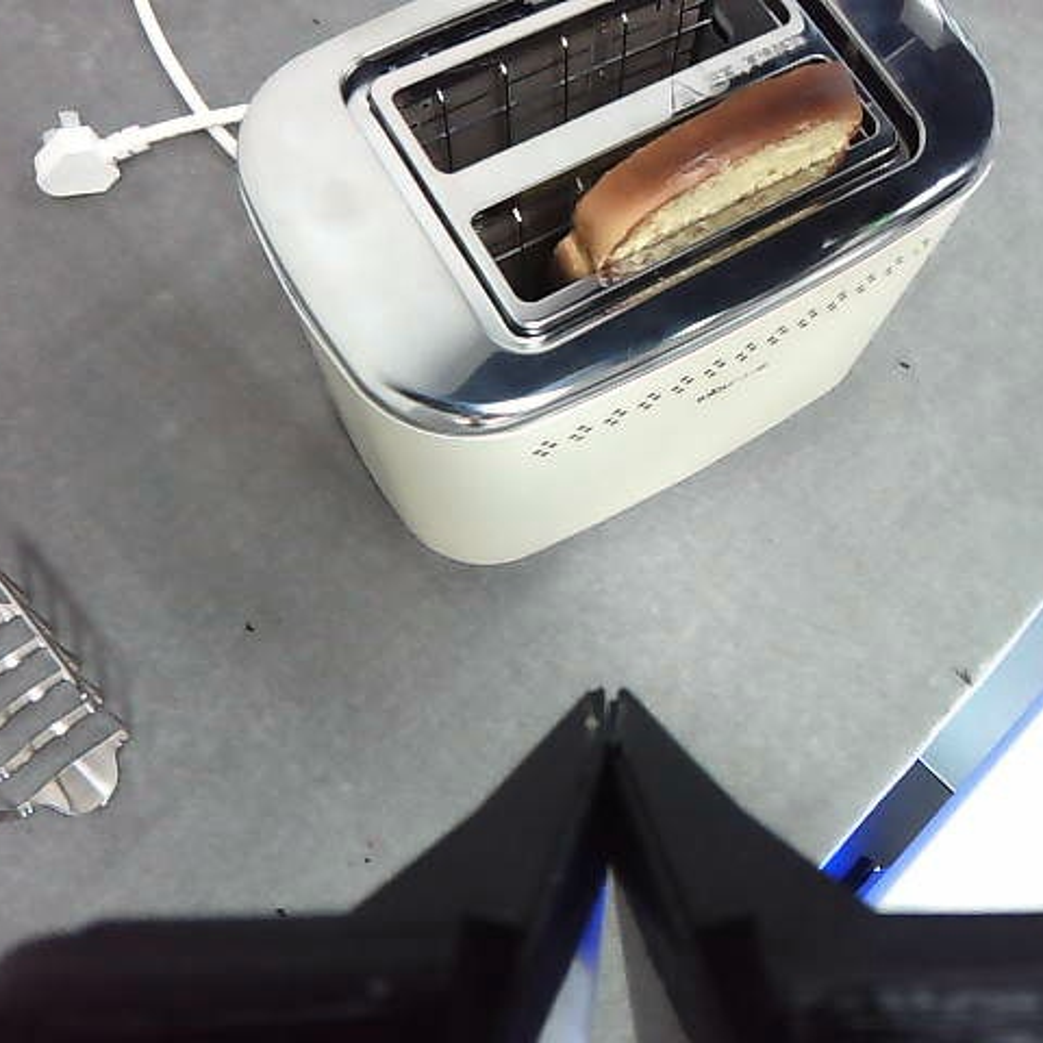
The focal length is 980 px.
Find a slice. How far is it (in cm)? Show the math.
Location: (776, 135)
Opposite edges: (555, 251), (856, 94)
Size in the image = √((856 - 555)² + (251 - 94)²) = 339 px
Physical size ≈ 10.7 cm
Distance = focal length × physical size / size in the image = 980 × 10.7 / 339 = 30.9 cm
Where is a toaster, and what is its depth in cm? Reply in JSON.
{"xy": [420, 153], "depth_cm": 31.5}
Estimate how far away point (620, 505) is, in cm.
45.9
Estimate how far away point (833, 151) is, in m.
0.32
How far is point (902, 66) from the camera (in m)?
0.35
